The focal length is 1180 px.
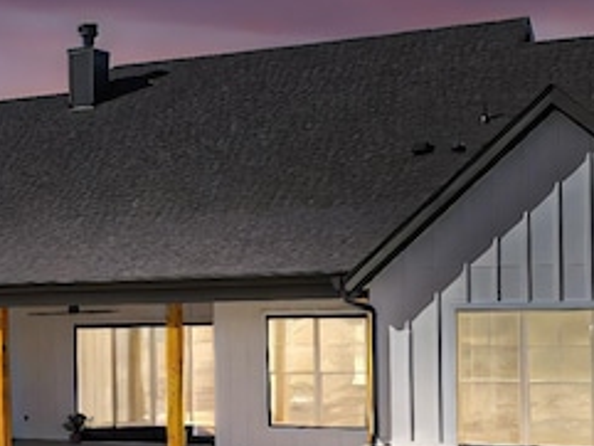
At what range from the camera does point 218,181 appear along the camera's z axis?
20.9 metres

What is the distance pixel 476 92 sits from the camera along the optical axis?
21109mm

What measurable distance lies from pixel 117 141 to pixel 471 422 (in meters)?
10.5

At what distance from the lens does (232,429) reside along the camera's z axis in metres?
19.6

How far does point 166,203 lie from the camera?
20.7 meters

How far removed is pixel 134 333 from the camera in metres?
22.7

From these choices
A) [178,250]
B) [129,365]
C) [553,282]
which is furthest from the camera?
[129,365]

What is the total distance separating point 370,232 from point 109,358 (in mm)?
7258

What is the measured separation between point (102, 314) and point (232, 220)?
4.61 meters

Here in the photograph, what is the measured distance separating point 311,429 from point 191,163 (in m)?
5.61

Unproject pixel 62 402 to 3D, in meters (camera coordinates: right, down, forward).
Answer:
(-4.68, 3.59, 23.29)

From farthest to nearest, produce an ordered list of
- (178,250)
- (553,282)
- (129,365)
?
(129,365) > (178,250) > (553,282)

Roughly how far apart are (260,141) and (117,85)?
4.96 m

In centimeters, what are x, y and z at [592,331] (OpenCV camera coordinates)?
(379, 139, 1504)

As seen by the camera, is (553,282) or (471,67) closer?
(553,282)

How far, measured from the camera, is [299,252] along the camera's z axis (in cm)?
1774

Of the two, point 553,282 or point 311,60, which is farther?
point 311,60

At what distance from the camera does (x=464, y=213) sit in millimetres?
15748

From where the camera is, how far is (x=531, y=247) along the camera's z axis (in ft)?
50.6

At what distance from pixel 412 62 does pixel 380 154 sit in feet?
9.55

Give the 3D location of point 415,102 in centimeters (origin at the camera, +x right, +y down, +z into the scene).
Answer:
(211, -214, 2136)

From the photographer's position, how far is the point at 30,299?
18.9 m

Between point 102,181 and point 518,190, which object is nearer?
point 518,190
